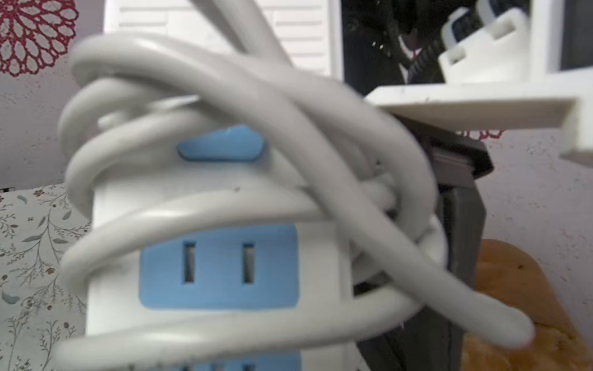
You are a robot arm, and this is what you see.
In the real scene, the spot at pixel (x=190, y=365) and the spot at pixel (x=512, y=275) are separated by 571 millimeters, point to point.
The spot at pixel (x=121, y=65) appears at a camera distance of 64 millimeters.
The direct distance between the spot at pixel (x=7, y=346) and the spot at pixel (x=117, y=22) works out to 467 millimeters.
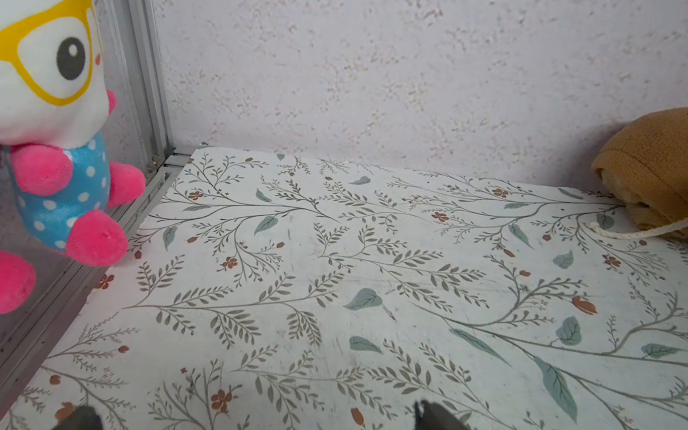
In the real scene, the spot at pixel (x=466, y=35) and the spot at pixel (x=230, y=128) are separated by 289 millimeters, point to point.
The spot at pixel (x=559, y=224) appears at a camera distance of 391 millimeters.
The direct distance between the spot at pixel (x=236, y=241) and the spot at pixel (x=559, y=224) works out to 319 millimeters.
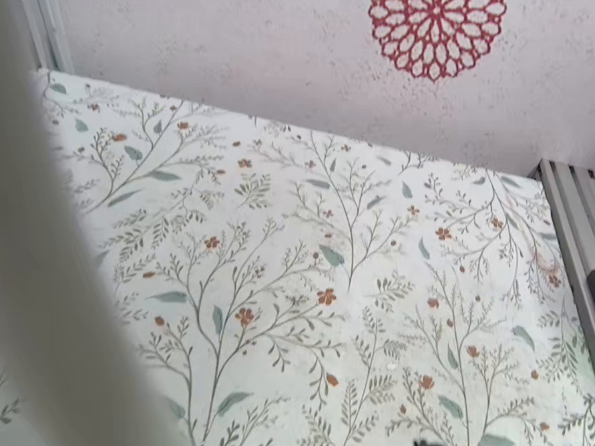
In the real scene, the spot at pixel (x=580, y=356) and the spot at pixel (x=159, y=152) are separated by 493 millimeters, point to point.
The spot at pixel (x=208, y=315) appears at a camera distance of 405 millimeters.
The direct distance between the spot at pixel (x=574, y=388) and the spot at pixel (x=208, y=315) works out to 325 millimeters.
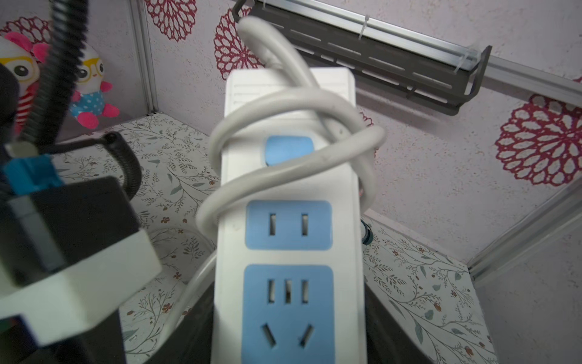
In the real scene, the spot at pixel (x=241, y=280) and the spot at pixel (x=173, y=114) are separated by 901 millimeters, point to point.
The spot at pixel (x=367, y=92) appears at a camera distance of 512 millimeters.
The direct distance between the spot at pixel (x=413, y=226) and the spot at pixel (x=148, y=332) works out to 674 millimeters.
